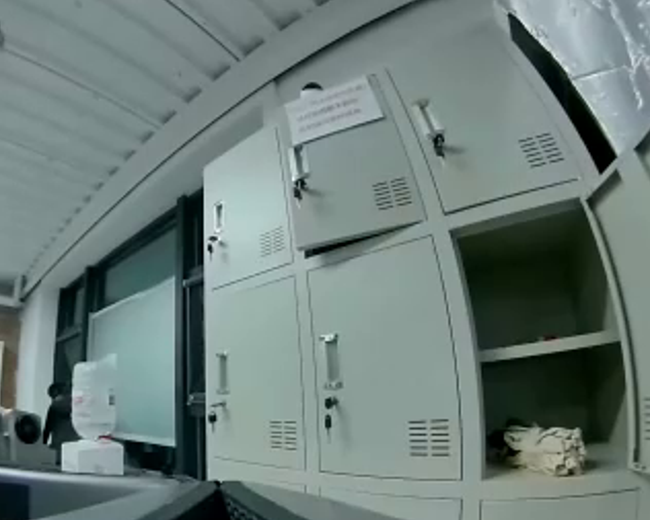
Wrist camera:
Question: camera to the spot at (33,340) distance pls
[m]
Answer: about 2.562 m

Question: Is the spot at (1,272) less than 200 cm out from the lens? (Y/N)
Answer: N

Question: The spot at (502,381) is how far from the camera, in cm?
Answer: about 80.0 cm

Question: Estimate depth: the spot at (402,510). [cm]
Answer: about 44.4 cm

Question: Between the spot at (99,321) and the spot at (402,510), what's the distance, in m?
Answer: about 3.226 m

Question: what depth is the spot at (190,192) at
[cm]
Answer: about 231.8 cm

